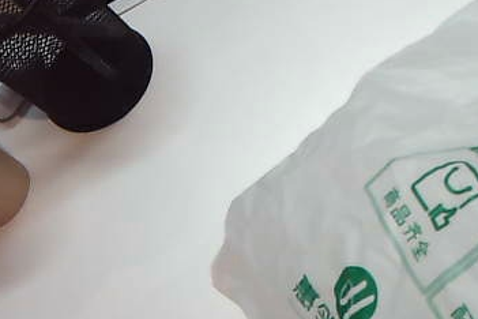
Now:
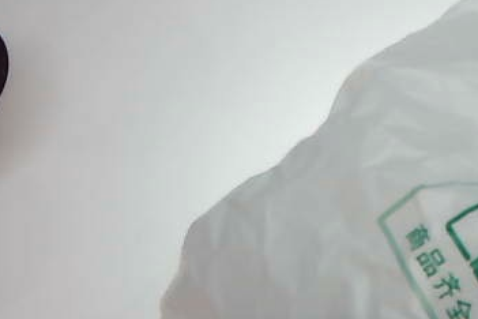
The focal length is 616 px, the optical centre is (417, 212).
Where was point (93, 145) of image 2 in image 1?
[219, 133]
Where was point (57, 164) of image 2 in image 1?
[191, 148]
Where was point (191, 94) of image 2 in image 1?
[299, 92]
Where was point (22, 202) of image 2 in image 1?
[162, 178]
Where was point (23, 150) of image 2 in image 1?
[164, 136]
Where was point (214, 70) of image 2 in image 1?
[319, 72]
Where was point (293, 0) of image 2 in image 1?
[388, 13]
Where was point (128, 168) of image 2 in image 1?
[247, 153]
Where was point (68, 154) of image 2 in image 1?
[199, 140]
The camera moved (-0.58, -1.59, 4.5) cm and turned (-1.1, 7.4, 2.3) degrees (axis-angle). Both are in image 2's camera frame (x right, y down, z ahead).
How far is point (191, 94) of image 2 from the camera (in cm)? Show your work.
Match in image 1: (299, 92)
Lens distortion: small
With the camera's turn undone = (299, 92) rotated by (1.1, -7.4, -2.3) degrees = (208, 82)
Parallax in x = 208 - 191 = 17 px
Pixels from centre = 208 - 417 = -209 px
Depth = (focal length * move right - pixels from centre * move ahead) / parallax = (616 * (-0.58) - (-209) * 4.5) / 17 = (-357.28 - (-940.5)) / 17 = 583.22 / 17 = 34.3 cm
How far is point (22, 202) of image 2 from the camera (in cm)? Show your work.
Match in image 1: (162, 178)
Lens distortion: small
With the camera's turn undone = (162, 178) rotated by (1.1, -7.4, -2.3) degrees = (61, 176)
Parallax in x = 61 - 22 = 39 px
Pixels from centre = 61 - 417 = -356 px
Depth = (focal length * move right - pixels from centre * move ahead) / parallax = (616 * (-0.58) - (-356) * 4.5) / 39 = (-357.28 - (-1602)) / 39 = 1244.72 / 39 = 31.9 cm
